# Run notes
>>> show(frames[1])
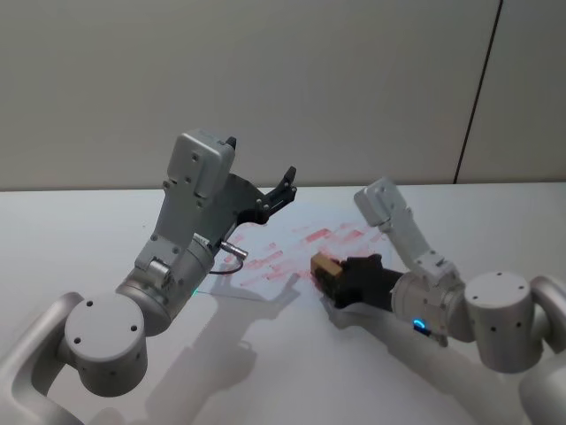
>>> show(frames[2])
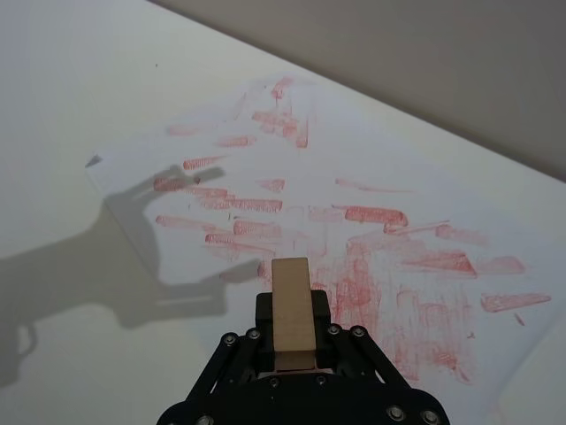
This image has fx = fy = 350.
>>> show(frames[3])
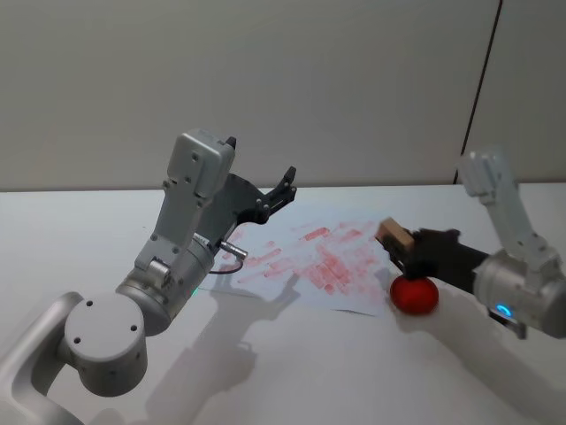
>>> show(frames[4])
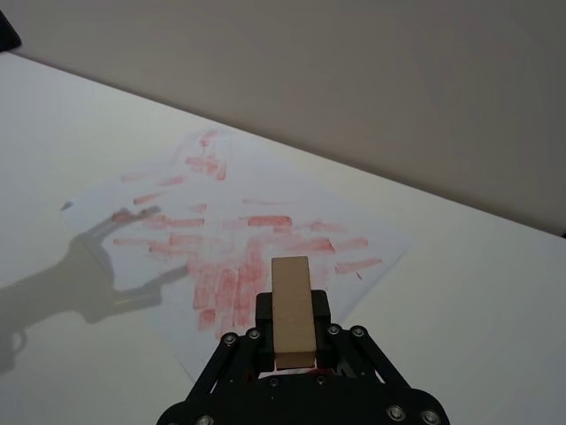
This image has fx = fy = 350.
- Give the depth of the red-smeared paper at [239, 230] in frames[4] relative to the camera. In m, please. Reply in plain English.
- It's 0.330 m away.
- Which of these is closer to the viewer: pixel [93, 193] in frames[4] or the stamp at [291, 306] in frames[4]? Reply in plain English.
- The nearer one is the stamp at [291, 306] in frames[4].
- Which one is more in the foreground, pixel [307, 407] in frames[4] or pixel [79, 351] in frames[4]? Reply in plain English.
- Pixel [307, 407] in frames[4] sits closer.
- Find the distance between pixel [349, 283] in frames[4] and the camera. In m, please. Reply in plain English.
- I'd say 0.290 m.
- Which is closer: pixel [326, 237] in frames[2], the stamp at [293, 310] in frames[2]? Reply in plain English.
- The stamp at [293, 310] in frames[2] sits closer.
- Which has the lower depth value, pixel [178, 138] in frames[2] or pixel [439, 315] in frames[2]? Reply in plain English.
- I'd say pixel [439, 315] in frames[2].
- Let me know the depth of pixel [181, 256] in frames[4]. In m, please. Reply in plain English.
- Roughly 0.314 m.
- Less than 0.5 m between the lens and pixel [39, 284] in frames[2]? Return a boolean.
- true
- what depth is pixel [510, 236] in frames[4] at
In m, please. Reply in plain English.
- 0.304 m.
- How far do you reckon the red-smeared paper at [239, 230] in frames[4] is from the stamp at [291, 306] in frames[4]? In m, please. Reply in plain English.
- They're about 0.182 m apart.
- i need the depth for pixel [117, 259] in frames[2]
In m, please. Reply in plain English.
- Maybe 0.220 m.
